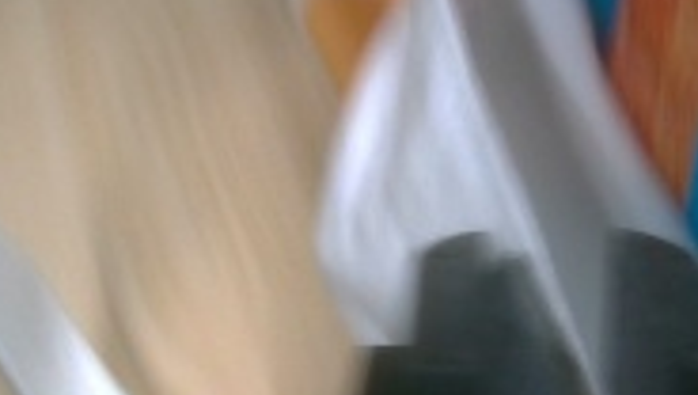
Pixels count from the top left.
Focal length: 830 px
Question: What is the distance between the camera and point x=195, y=142? Roughly is fine.
Answer: 24cm

Question: What distance separates point x=157, y=290 from the camera? Roughly is fine.
Answer: 22cm

Question: Please tell me the depth of point x=252, y=320 as seen from the camera. Roughly is fine.
Answer: 21cm

Question: How far would I have to move to get from point x=293, y=165 to point x=252, y=320 in a straight line? Roughly is fine.
Answer: 5cm

Question: How far does point x=237, y=248 sit from point x=195, y=123? Roughly is fine.
Answer: 4cm

Question: Looking at this photo, what's the depth of point x=290, y=115? Roughly is fine.
Answer: 24cm

Question: Does point x=293, y=165 lie beyond 10cm of the camera? Return a boolean.
Answer: True

Question: Estimate depth: point x=195, y=123. Roughly is fine.
Answer: 25cm

